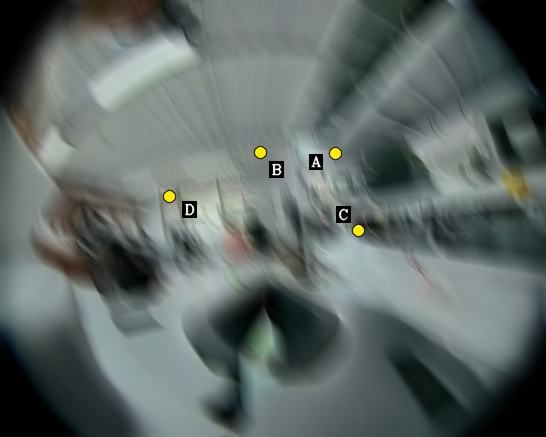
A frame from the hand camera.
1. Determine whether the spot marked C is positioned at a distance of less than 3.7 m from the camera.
yes
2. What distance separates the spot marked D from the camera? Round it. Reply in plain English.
The distance between the lens and the spot marked D is 4.1 m.
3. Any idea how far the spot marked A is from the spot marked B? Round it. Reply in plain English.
The spot marked A and the spot marked B are 2.9 m apart.
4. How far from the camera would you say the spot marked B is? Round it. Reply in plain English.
Seen from the camera, the spot marked B lies at a depth of 3.3 m.
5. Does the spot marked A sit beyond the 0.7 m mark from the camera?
yes
